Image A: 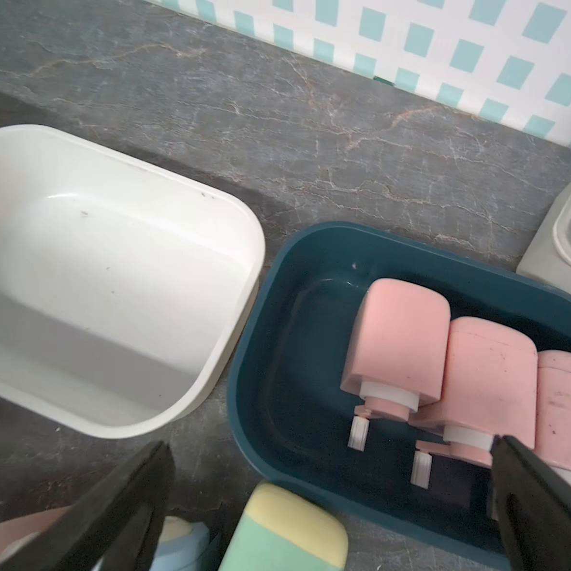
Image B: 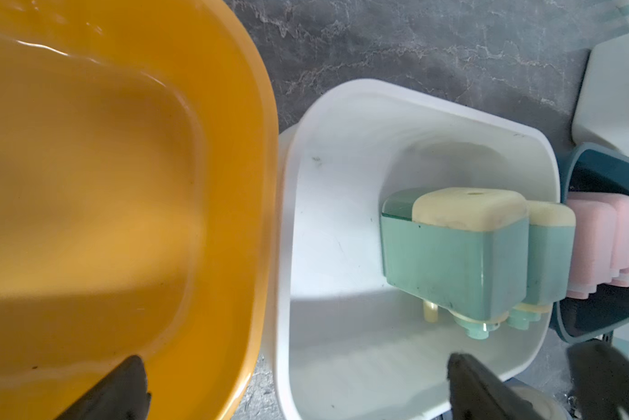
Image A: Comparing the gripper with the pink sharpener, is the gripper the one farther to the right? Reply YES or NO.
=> NO
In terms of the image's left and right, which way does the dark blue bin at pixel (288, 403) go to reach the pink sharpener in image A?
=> right
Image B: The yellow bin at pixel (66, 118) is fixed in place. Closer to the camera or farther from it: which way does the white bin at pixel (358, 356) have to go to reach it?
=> closer
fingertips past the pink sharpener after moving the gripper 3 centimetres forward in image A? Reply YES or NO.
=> NO
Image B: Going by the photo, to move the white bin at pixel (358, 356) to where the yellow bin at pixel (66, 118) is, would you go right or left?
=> left
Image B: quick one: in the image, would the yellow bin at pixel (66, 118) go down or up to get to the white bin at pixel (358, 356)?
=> down
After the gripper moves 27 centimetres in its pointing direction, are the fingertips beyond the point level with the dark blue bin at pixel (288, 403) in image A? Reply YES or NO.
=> YES
